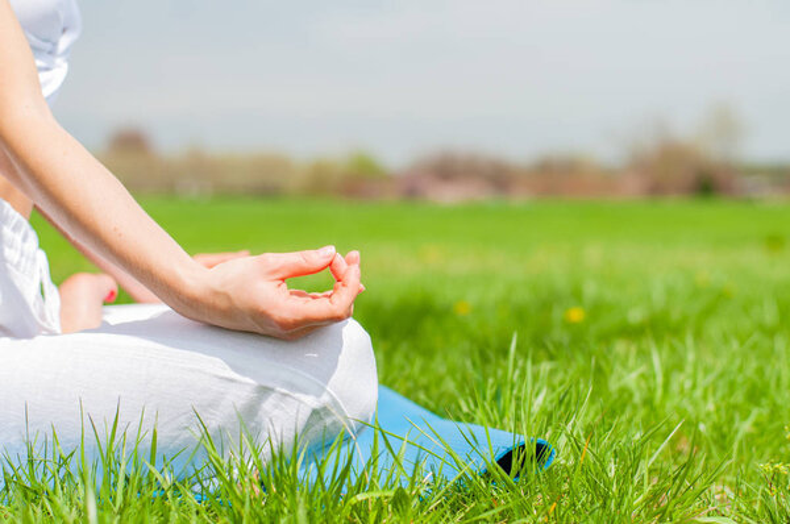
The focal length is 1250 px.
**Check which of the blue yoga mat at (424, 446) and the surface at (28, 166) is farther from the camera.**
blue yoga mat at (424, 446)

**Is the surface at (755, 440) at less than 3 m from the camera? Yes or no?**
yes

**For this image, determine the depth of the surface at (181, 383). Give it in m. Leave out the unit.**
1.11

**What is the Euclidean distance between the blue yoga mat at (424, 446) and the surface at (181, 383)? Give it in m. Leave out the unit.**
0.26

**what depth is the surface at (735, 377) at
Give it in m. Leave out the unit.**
1.65

